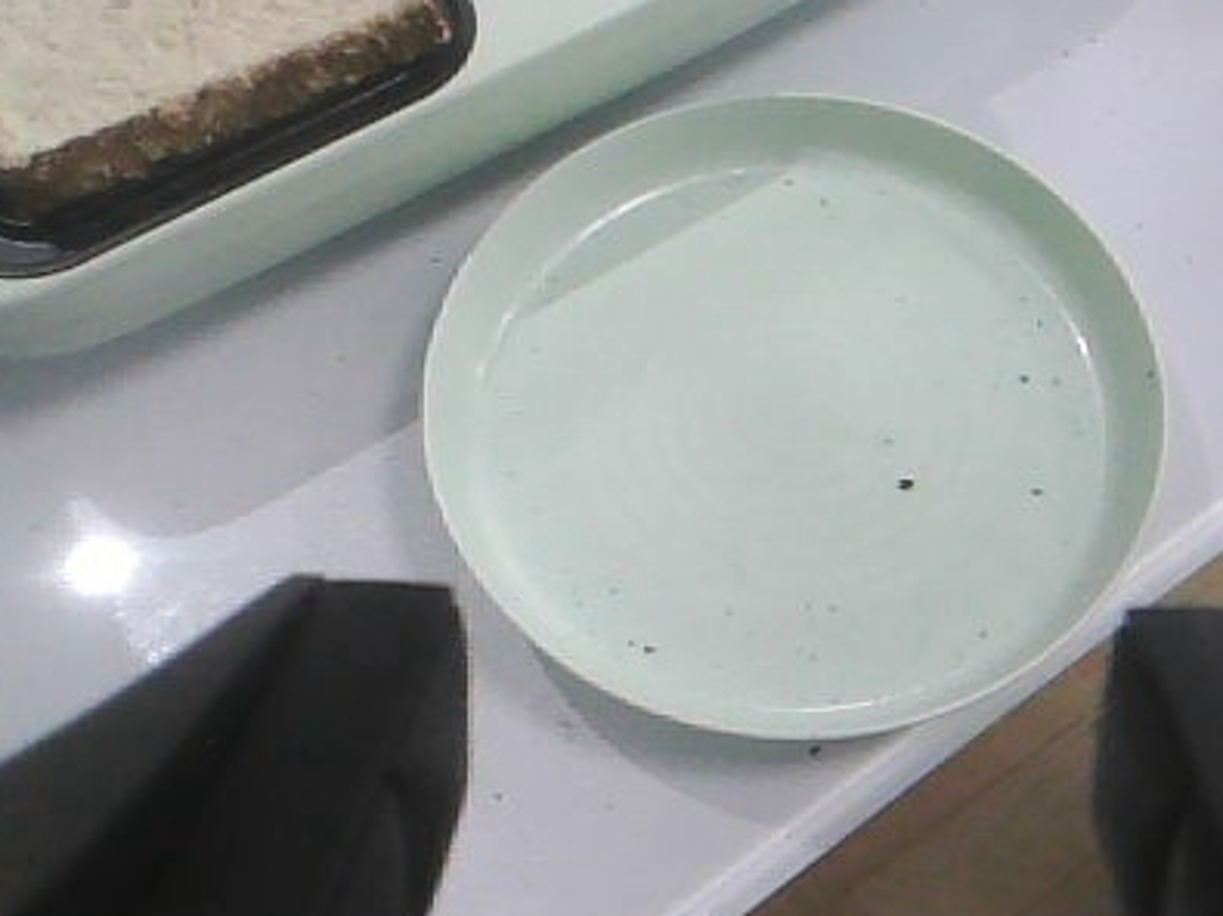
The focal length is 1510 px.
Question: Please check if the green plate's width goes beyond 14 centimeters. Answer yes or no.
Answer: yes

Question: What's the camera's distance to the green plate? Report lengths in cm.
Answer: 39.7 centimeters

